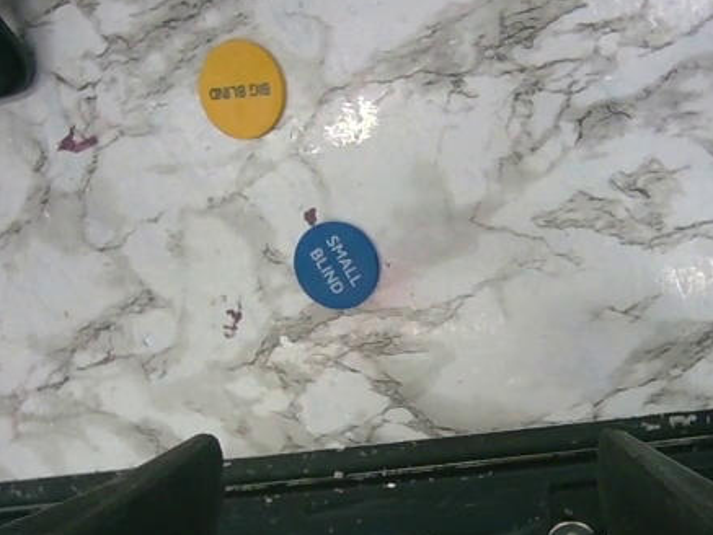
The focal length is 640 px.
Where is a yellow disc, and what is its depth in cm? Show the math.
Position in the image: (242, 79)
Opposite edges: (242, 41), (242, 137)
Span in pixels = 137 - 41 = 96 px
Physical span: about 4.7 cm
Depth = focal length * physical span / span in pixels = 640 * 4.7 / 96 = 31.3 cm
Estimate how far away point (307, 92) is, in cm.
32.8
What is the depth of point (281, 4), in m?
0.316
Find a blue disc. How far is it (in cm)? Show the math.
Position in the image: (336, 258)
Opposite edges: (336, 222), (336, 309)
Span in pixels = 309 - 222 = 87 px
Physical span: about 4.8 cm
Depth = focal length * physical span / span in pixels = 640 * 4.8 / 87 = 35.3 cm
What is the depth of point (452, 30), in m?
0.304
